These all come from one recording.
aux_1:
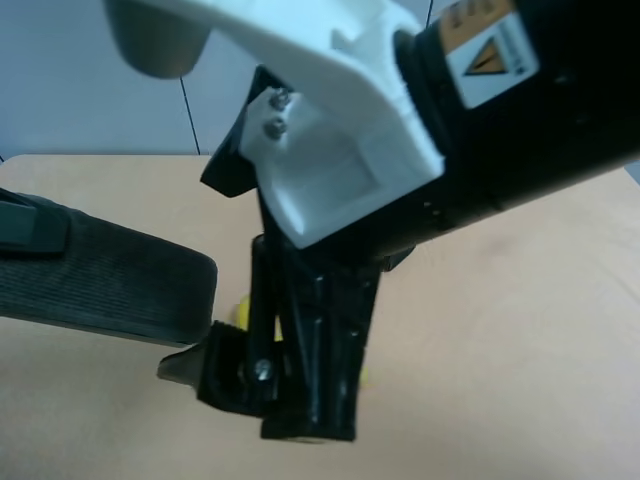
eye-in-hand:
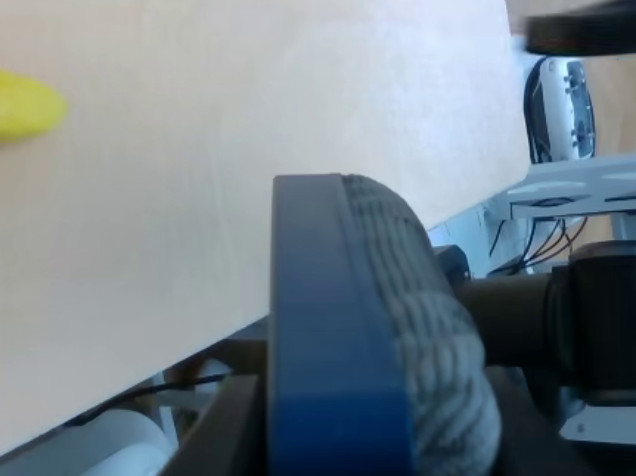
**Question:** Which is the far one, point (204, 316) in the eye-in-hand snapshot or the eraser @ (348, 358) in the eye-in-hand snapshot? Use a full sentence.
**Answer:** Of point (204, 316) in the eye-in-hand snapshot and the eraser @ (348, 358) in the eye-in-hand snapshot, the one farther from the camera is point (204, 316) in the eye-in-hand snapshot.

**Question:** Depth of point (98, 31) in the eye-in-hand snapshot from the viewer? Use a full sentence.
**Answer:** From the lens, point (98, 31) in the eye-in-hand snapshot is about 0.457 m away.

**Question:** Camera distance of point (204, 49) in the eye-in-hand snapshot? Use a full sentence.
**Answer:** Along the camera's viewing axis, point (204, 49) in the eye-in-hand snapshot is 0.514 m out.

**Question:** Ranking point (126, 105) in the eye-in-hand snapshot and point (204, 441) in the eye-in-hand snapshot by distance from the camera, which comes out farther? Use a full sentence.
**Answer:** Between point (126, 105) in the eye-in-hand snapshot and point (204, 441) in the eye-in-hand snapshot, the more distant from the lens is point (126, 105) in the eye-in-hand snapshot.

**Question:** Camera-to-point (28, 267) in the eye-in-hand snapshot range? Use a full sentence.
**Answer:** The z-distance from the camera to point (28, 267) in the eye-in-hand snapshot is 0.417 m.

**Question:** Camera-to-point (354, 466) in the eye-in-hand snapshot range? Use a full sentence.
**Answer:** From the lens, point (354, 466) in the eye-in-hand snapshot is about 0.085 m away.

